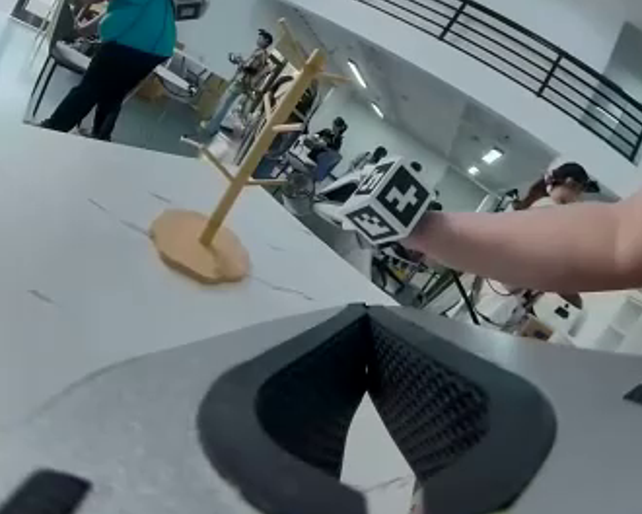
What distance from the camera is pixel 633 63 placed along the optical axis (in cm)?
186.5

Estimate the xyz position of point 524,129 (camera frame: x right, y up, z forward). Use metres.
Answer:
(2.473, 1.415, 2.792)

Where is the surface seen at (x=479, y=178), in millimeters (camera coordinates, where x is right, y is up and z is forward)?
(2738, 1246, 4483)

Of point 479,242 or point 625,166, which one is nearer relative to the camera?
point 479,242

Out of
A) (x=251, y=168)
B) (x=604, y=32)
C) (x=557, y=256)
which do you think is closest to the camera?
(x=557, y=256)

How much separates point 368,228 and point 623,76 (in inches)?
176.28

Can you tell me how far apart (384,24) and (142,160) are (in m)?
4.12

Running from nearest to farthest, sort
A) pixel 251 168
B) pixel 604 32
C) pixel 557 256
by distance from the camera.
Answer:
1. pixel 557 256
2. pixel 251 168
3. pixel 604 32

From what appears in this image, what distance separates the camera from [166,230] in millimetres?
415

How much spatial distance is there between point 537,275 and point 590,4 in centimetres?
461.6

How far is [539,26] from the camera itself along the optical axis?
7.390 feet

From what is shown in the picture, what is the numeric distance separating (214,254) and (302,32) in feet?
18.77

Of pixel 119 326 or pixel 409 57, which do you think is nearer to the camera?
pixel 119 326

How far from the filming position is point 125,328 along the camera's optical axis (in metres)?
0.28

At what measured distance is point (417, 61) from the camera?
10.101 feet

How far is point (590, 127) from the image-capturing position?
2445mm

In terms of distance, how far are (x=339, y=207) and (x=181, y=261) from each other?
229 mm

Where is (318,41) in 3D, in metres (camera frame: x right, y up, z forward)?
(-0.177, 4.067, 4.631)

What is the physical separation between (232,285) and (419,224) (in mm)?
274

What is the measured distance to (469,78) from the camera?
289.3 centimetres

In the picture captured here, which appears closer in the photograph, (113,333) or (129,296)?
(113,333)

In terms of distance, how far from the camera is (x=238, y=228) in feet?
1.88

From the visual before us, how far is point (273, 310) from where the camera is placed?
1.476ft
